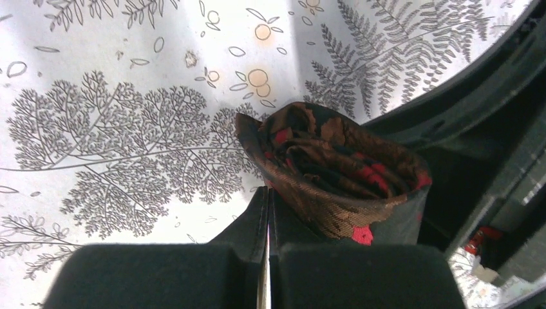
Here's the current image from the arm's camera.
> What distance is pixel (x=358, y=31) from the camera at in millimeters? Roughly is fine.
166 mm
> Could you work out the distance between pixel (x=39, y=215) and pixel (x=327, y=142) in millimeters? Roughly is fine.
149 mm
> Where along the depth axis is pixel (x=39, y=215), counting from the camera in millimeters? Roughly is fine.
138 mm
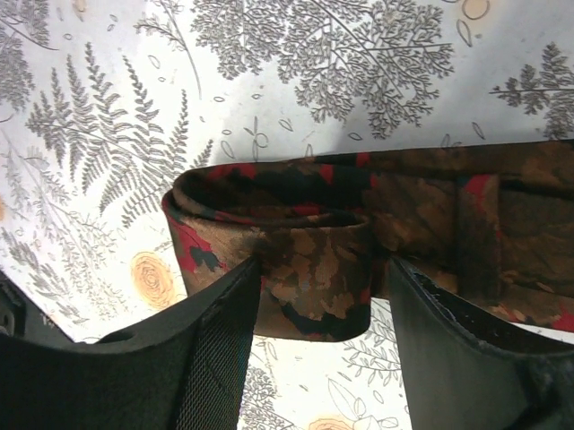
> What distance is pixel (x=559, y=256) from the camera at in millimeters? Roughly is fine.
111 mm
> Could you work out the distance between pixel (x=391, y=251) and pixel (x=463, y=163) in millimeters? Roughly is fine.
42 mm
> Where along the depth axis is pixel (x=463, y=163), counting from the camera in millimeters? Roughly is fine.
128 mm
